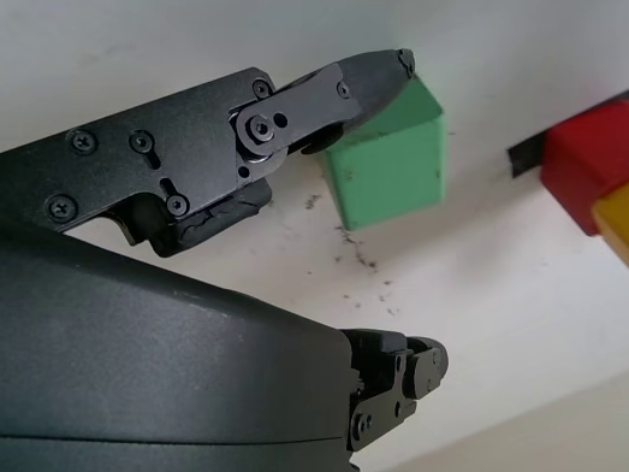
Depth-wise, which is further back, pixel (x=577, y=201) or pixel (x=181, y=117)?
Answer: Pixel (x=577, y=201)
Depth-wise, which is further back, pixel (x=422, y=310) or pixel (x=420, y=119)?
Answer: Pixel (x=422, y=310)
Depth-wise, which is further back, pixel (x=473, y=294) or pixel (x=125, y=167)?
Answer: Pixel (x=473, y=294)
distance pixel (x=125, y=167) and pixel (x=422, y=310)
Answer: 33.0cm
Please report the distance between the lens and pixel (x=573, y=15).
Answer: 20.7cm
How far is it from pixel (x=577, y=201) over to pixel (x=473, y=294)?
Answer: 14.4cm
